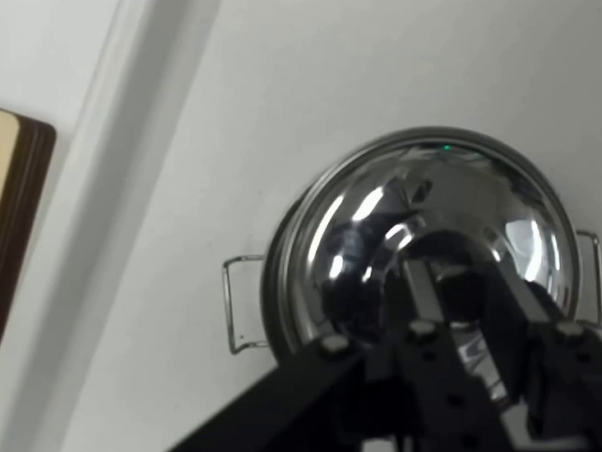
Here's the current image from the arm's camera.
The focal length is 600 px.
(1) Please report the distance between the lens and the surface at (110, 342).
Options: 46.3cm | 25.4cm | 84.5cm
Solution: 25.4cm
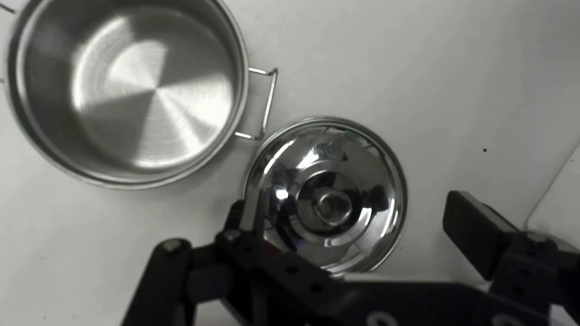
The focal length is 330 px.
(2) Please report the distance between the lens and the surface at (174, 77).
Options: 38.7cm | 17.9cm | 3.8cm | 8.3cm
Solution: 17.9cm
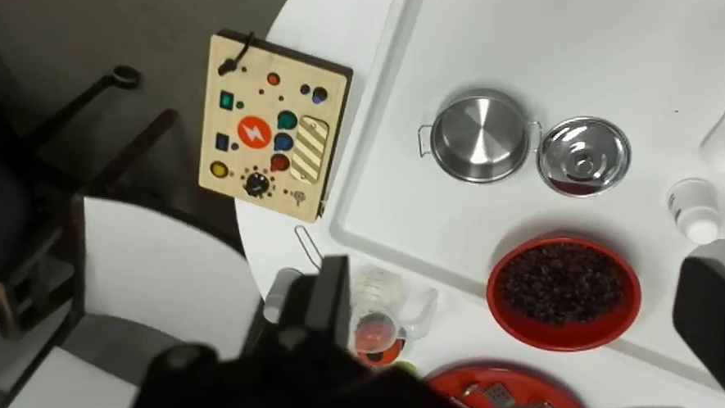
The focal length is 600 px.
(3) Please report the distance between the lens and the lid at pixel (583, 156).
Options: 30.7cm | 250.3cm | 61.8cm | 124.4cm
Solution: 61.8cm
